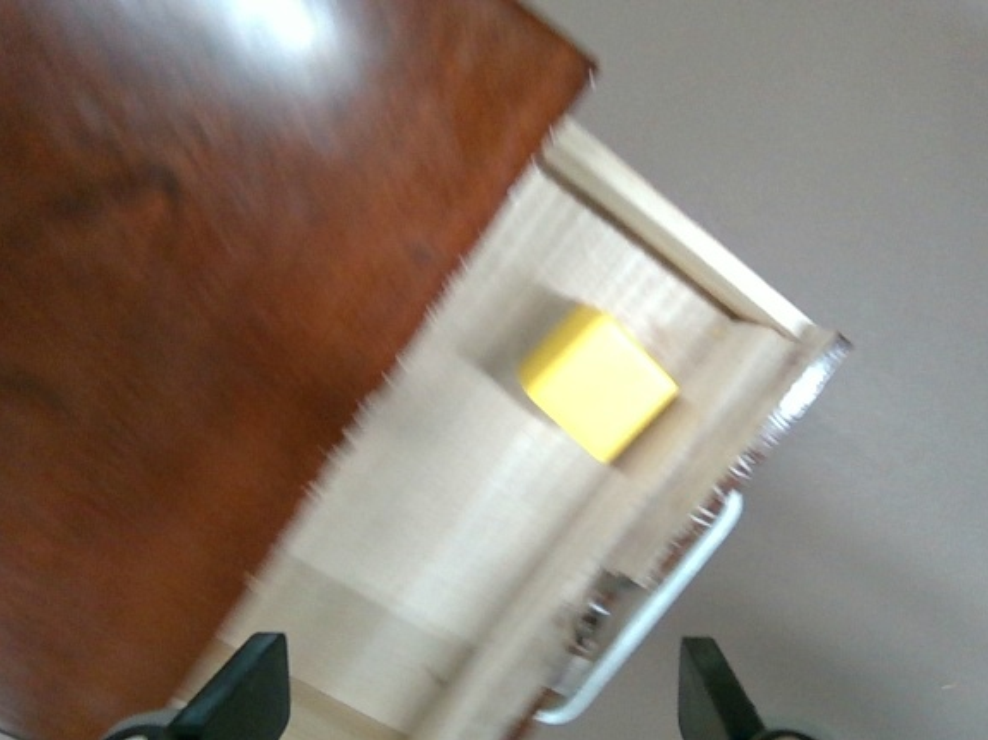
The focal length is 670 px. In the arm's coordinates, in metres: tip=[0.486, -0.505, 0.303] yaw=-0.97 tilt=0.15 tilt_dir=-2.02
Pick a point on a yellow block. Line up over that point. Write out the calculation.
Yellow block: pixel (591, 376)
Where the gripper would land: (479, 459)
Offset right in the picture ~ 0.051 m
Offset up in the picture ~ 0.050 m
Picture right, in the arm's axes = (cos(yaw), sin(yaw)) = (cos(-0.97), sin(-0.97)) = (0.565, -0.825)
Picture up, in the arm's axes = (-sin(yaw), cos(yaw)) = (0.825, 0.565)
Move = offset right * picture right + offset up * picture up = 0.051 * (0.565, -0.825) + 0.050 * (0.825, 0.565) = (0.070, -0.014) m
New position = tip + move = (0.486, -0.505) + (0.070, -0.014) = (0.556, -0.519) m
Distance to move = sqrt(0.070**2 + (-0.014)**2) = 0.071 m
Lined up to begin with (within 0.02 m)? 0.071 >= 0.02, so no
